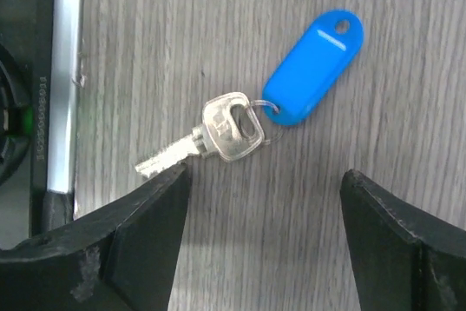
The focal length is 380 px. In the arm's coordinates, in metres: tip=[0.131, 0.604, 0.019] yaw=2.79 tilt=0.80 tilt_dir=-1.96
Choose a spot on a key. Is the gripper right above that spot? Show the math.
Key: pixel (218, 137)
Where the gripper would land: (263, 175)
Gap right in the picture: about -0.018 m
Gap up in the picture: about 0.016 m
Picture right, in the arm's axes = (cos(yaw), sin(yaw)) = (cos(2.79), sin(2.79)) = (-0.939, 0.344)
Picture up, in the arm's axes = (-sin(yaw), cos(yaw)) = (-0.344, -0.939)
Move = gap right * picture right + gap up * picture up = -0.018 * (-0.939, 0.344) + 0.016 * (-0.344, -0.939) = (0.011, -0.021) m
Target = tip + move = (0.131, 0.604) + (0.011, -0.021) = (0.142, 0.583) m
Length of the move = sqrt(0.011^2 + (-0.021)^2) = 0.024 m
Lined up (within 0.02 m)? 0.024 >= 0.02, so no
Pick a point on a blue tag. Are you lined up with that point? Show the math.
Blue tag: pixel (320, 56)
Where the gripper would land: (263, 175)
Gap right in the picture: about 0.020 m
Gap up in the picture: about 0.046 m
Picture right, in the arm's axes = (cos(yaw), sin(yaw)) = (cos(2.79), sin(2.79)) = (-0.939, 0.344)
Picture up, in the arm's axes = (-sin(yaw), cos(yaw)) = (-0.344, -0.939)
Move = gap right * picture right + gap up * picture up = 0.020 * (-0.939, 0.344) + 0.046 * (-0.344, -0.939) = (-0.035, -0.036) m
Target = tip + move = (0.131, 0.604) + (-0.035, -0.036) = (0.096, 0.568) m
Length of the move = sqrt((-0.035)^2 + (-0.036)^2) = 0.050 m
Lined up (within 0.02 m)? 0.050 >= 0.02, so no
